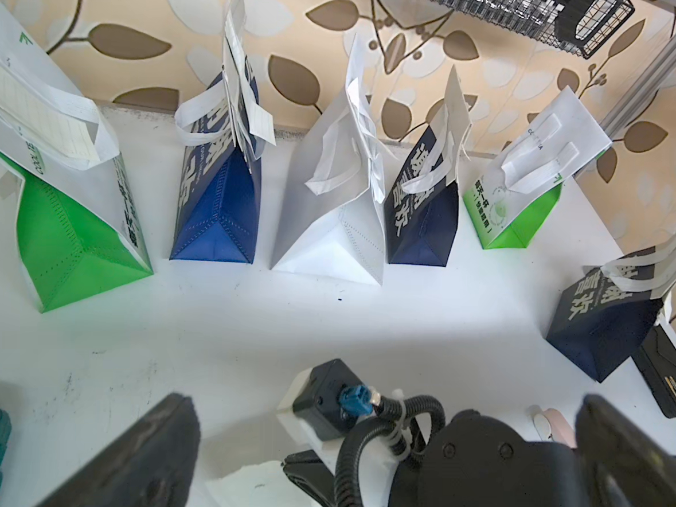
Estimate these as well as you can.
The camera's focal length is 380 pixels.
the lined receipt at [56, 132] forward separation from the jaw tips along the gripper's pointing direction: 28.5 centimeters
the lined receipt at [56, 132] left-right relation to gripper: Left
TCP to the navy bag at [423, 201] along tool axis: 41.1 centimeters
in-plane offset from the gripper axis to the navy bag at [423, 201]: 5.3 centimeters to the right, 15.8 centimeters down
